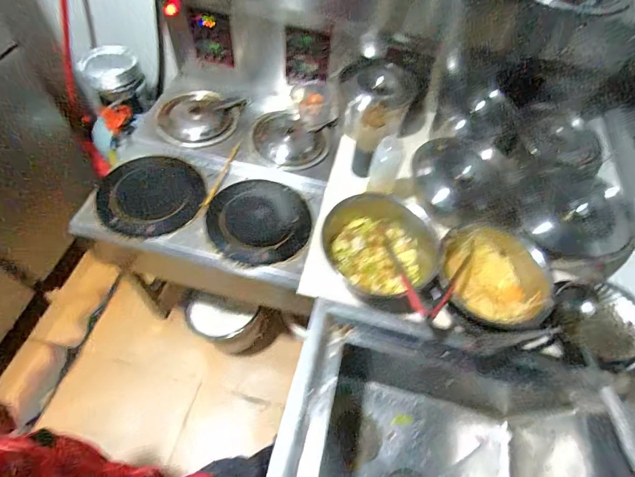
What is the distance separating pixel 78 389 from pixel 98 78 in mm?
1202

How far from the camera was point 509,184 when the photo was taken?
0.832m

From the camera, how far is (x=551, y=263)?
0.863 metres

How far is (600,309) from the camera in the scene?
2.486 ft

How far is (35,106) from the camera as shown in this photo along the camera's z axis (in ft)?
4.769

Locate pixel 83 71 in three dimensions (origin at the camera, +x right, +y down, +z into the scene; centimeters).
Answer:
(-83.5, -59.4, 130.4)

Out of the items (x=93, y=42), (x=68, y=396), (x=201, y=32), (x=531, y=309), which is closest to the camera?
(x=531, y=309)

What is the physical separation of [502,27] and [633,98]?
1.482 ft

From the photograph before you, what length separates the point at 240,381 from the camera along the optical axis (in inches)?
57.33

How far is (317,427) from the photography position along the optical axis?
63.3cm

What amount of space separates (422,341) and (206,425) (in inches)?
41.98

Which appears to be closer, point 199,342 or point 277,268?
point 277,268

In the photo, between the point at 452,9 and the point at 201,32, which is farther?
the point at 201,32

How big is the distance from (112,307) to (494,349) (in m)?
1.468

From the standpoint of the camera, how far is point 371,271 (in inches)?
31.73

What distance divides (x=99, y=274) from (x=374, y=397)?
1539 millimetres

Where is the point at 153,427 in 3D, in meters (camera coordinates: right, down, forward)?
(-0.638, 0.734, 1.421)

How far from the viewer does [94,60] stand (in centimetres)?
128.3

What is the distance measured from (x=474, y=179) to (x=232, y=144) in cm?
69.2

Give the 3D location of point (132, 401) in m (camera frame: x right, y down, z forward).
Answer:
(-0.740, 0.651, 1.459)

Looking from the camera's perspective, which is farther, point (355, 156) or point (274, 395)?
point (274, 395)

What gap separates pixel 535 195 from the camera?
3.024 feet

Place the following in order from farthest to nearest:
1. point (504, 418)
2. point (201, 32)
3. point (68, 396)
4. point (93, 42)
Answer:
1. point (68, 396)
2. point (93, 42)
3. point (201, 32)
4. point (504, 418)
